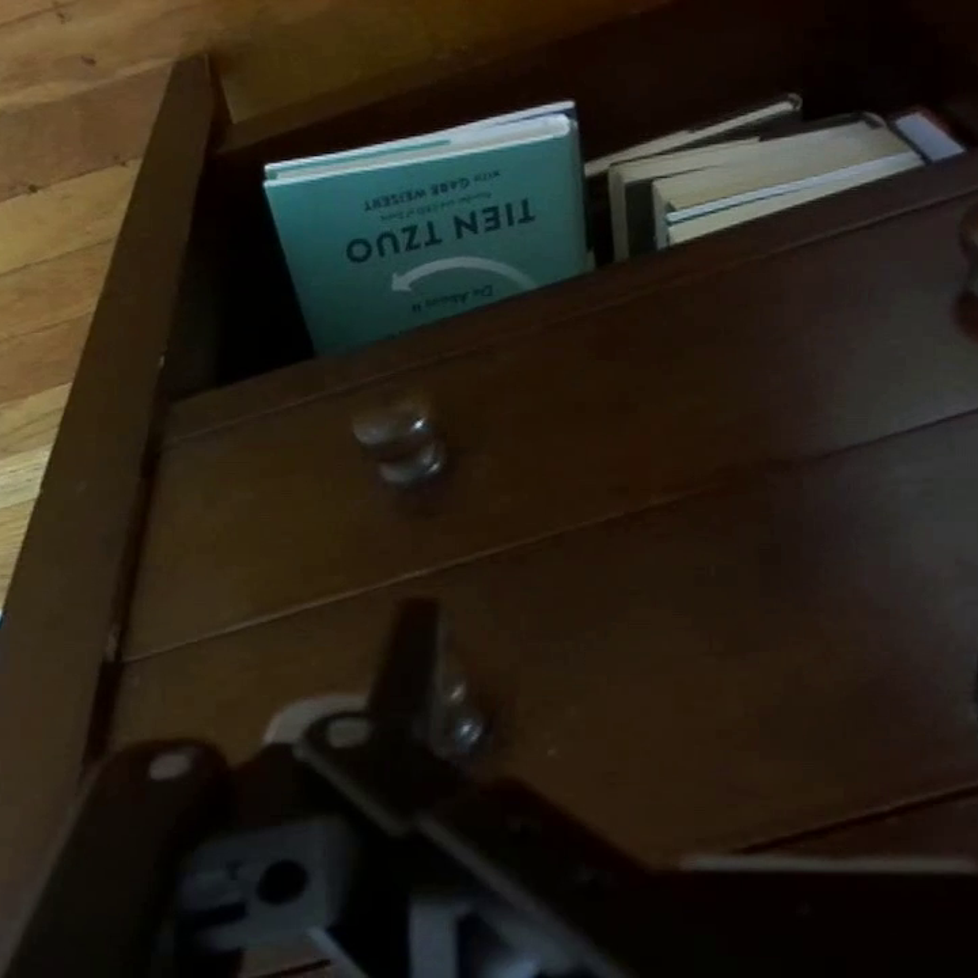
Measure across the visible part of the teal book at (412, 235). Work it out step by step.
Real size ~ 16.2 cm
Edge pixels: (286, 263), (583, 198)
Size in the image = sqrt((583 - 286)**2 + (263 - 198)**2) = 304 px
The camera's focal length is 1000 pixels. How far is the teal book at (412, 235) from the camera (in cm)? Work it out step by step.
Distance = focal length * real size / size in the image = 1000 * 16.2 / 304 = 53.3 cm
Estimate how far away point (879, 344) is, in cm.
29.7
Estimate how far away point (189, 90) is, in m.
0.628
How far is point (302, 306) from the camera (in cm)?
54.9
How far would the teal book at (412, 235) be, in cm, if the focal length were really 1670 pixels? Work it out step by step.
Distance = focal length * real size / size in the image = 1670 * 16.2 / 304 = 89.0 cm
